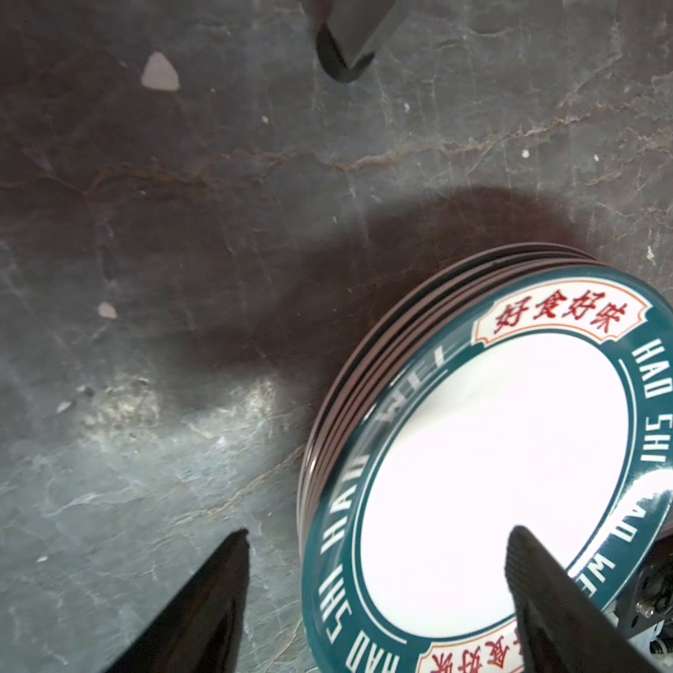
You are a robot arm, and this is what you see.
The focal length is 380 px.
The separation between the fingertips and the lettered plate at pixel (x=530, y=424) measures 9.6 cm.
